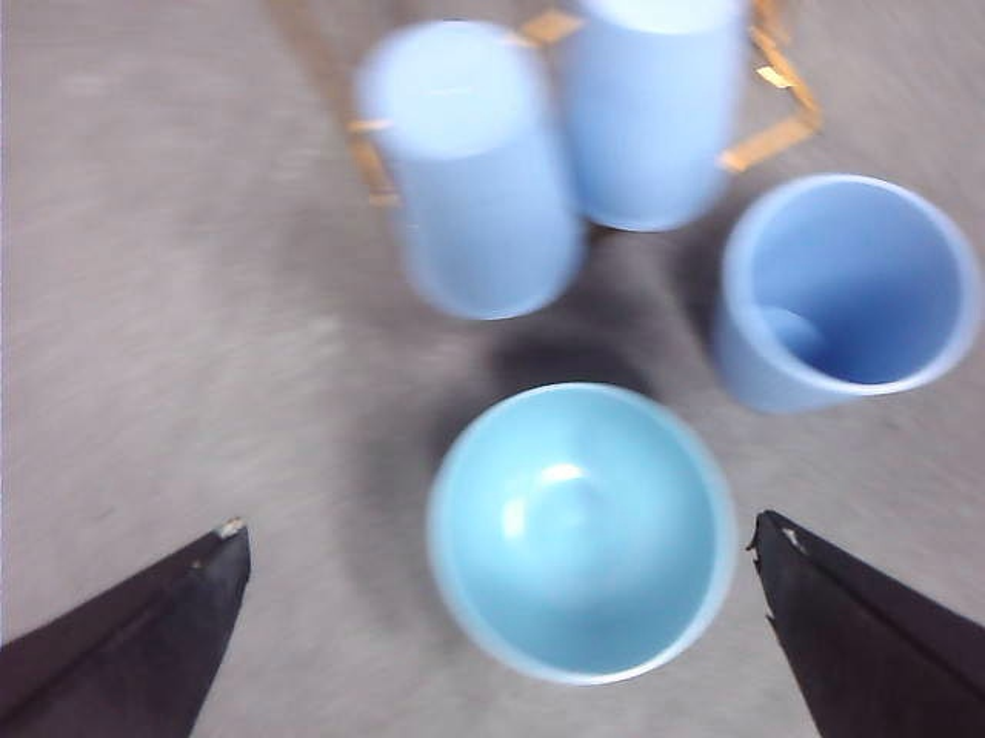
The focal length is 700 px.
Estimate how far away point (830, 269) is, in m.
0.296
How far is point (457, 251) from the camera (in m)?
0.268
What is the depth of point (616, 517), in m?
0.305
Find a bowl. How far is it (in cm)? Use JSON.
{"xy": [580, 531], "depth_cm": 30.8}
